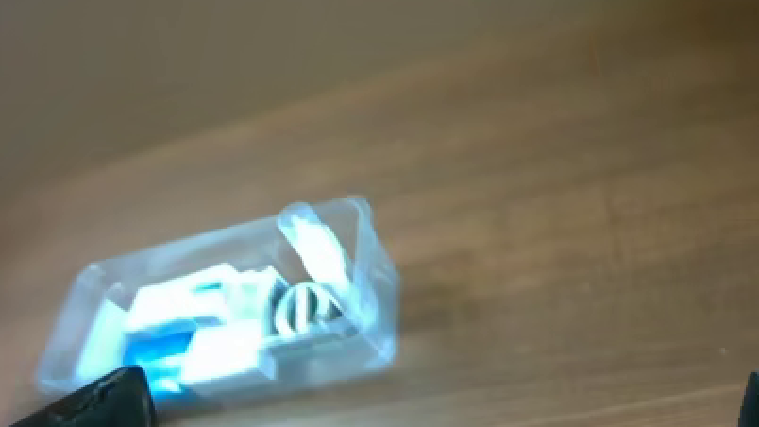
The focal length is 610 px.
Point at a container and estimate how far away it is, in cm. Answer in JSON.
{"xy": [248, 308], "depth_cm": 57.6}
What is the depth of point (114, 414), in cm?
8.2
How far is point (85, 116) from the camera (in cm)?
84.3
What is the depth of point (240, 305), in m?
0.579
